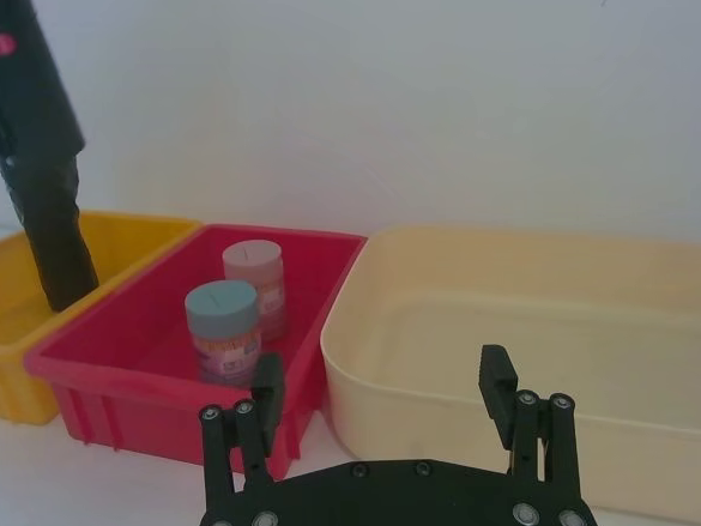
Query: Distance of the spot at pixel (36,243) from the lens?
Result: 435 mm
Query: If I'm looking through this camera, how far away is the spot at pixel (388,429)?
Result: 274 mm
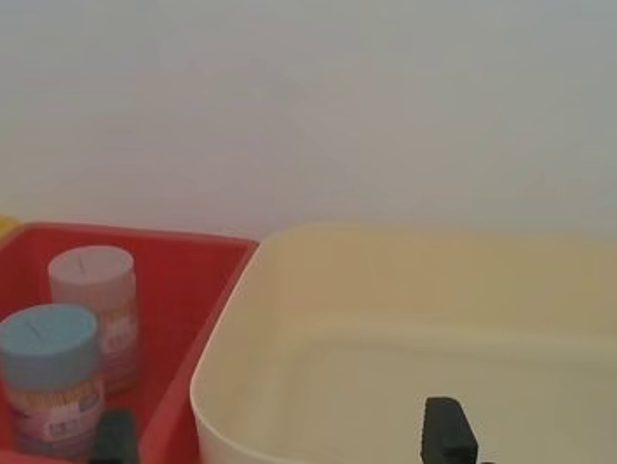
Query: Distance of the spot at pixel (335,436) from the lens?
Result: 388 mm
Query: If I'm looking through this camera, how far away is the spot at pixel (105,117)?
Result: 534 mm
